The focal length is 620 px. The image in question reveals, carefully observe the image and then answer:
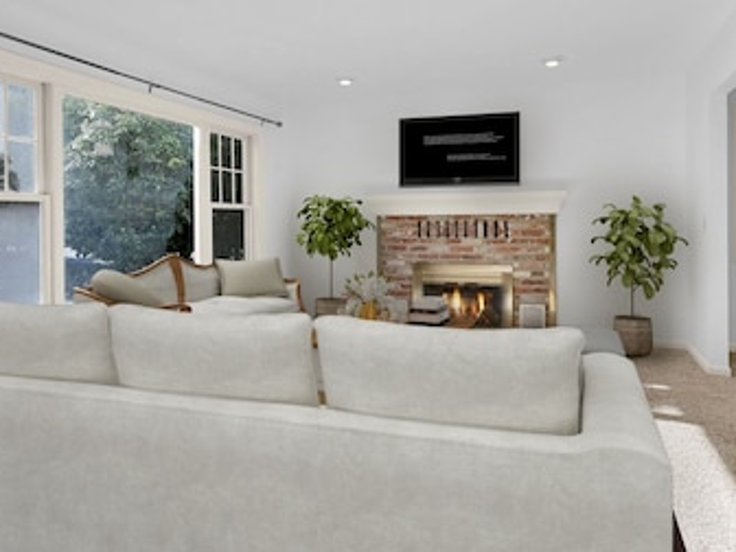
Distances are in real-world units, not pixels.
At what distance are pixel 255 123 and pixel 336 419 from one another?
517 centimetres

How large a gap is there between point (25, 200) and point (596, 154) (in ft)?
16.0

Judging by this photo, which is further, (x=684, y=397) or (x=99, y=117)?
(x=99, y=117)

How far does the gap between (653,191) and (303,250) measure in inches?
145

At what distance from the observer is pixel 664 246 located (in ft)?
17.3

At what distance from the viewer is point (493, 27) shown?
13.9 feet

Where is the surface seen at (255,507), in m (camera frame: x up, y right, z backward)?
(-0.62, -0.30, -1.76)

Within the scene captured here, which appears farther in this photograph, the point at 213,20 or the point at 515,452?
the point at 213,20

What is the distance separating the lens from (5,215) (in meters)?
3.97

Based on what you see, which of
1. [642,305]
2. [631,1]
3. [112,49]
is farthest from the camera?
[642,305]

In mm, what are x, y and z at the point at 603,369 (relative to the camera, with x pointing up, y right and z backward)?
(-301, 785, -2078)

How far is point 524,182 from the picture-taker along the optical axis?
6162 mm

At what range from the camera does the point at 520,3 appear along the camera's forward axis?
3.74 m

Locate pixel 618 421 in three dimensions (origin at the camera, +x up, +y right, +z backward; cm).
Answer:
(-36, 63, -158)

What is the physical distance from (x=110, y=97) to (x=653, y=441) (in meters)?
4.37

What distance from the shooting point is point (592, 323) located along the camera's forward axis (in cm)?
604

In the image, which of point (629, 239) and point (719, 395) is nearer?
point (719, 395)

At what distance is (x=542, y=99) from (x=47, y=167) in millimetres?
4429

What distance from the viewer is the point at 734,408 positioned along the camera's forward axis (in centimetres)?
387

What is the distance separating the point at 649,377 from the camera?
468 cm

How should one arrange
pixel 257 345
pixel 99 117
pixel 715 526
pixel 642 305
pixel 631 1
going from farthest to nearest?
pixel 99 117 → pixel 642 305 → pixel 631 1 → pixel 715 526 → pixel 257 345

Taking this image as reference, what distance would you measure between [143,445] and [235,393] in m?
0.29

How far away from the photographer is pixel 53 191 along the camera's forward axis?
164 inches
